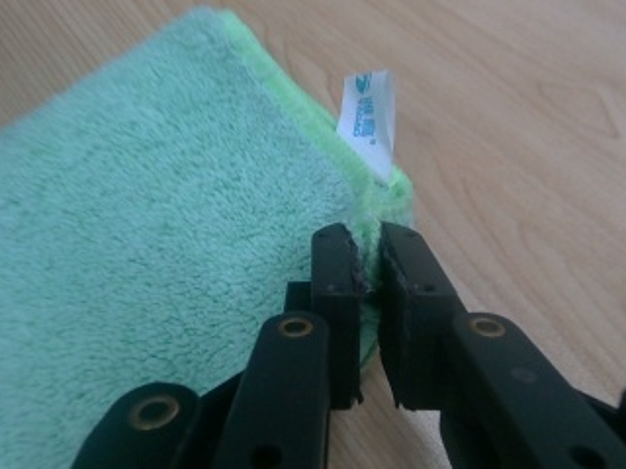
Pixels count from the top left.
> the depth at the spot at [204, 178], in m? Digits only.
0.12
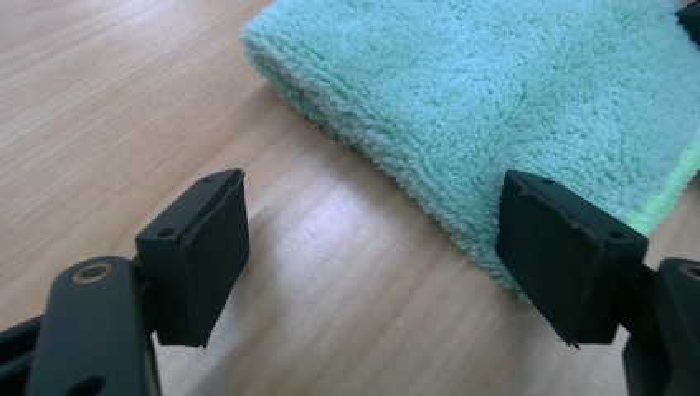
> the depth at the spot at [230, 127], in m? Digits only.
0.12
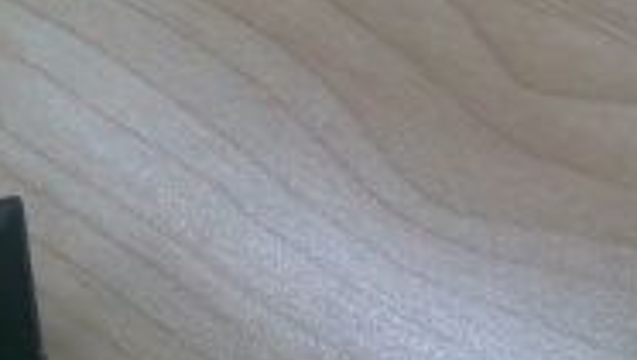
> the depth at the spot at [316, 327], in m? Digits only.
0.10
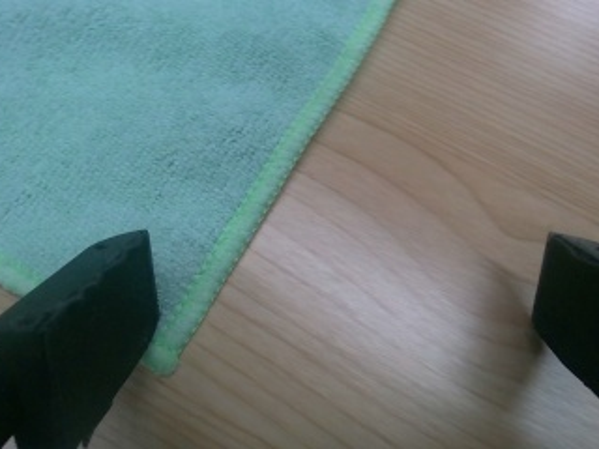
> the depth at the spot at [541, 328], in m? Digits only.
0.09
